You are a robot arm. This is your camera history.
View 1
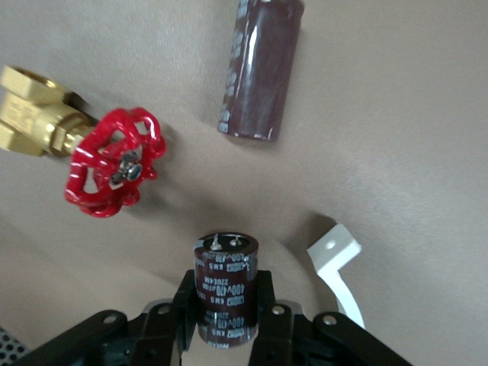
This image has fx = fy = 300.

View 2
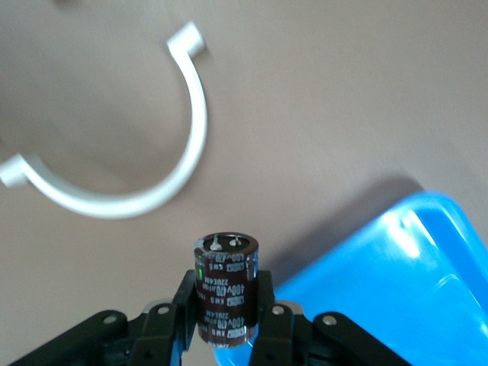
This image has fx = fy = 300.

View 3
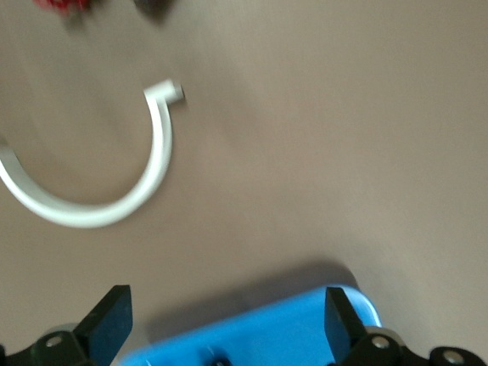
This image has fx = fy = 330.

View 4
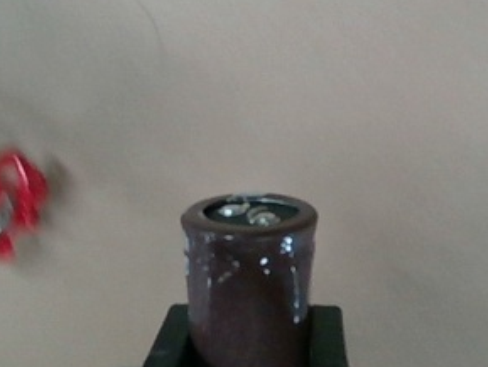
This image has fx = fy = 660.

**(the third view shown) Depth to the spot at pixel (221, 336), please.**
approximately 30cm

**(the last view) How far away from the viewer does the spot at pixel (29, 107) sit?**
approximately 28cm

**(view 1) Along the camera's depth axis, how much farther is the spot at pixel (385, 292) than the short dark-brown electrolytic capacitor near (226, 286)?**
approximately 5cm

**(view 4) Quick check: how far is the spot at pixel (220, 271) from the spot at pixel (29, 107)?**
approximately 17cm

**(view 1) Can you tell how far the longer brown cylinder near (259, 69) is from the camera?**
approximately 12cm

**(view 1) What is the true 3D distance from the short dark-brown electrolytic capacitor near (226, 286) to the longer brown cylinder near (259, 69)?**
approximately 10cm

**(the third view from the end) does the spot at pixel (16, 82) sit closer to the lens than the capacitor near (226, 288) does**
no

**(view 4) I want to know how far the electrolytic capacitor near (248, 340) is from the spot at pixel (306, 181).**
approximately 13cm

